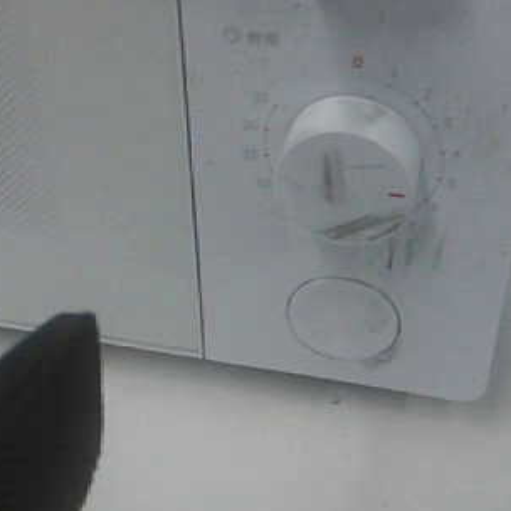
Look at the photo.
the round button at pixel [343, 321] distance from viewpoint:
26.0 centimetres
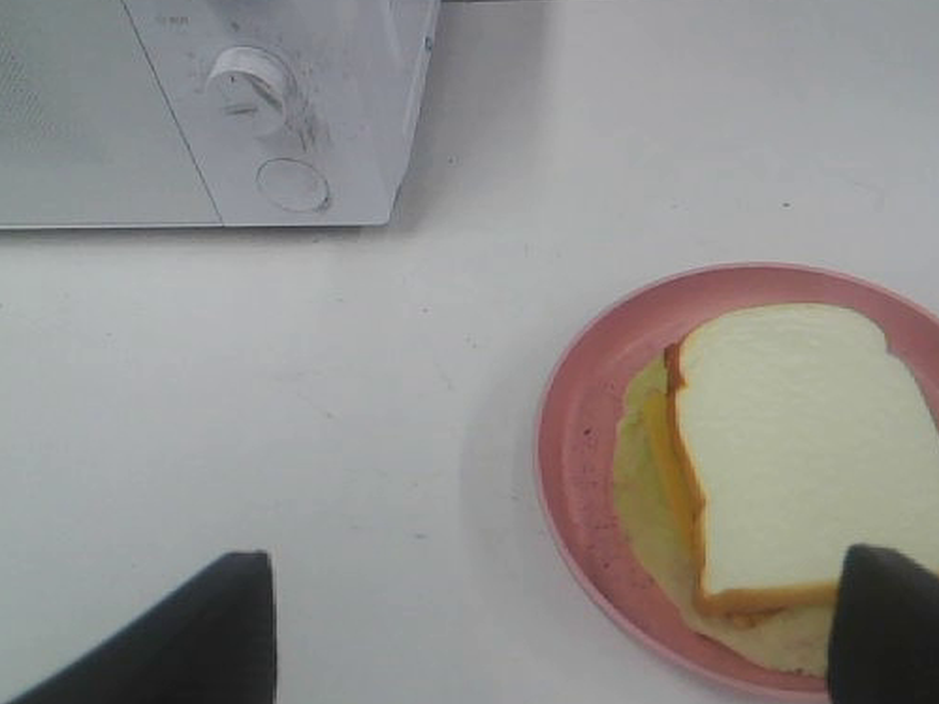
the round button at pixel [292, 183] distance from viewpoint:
48.9 centimetres
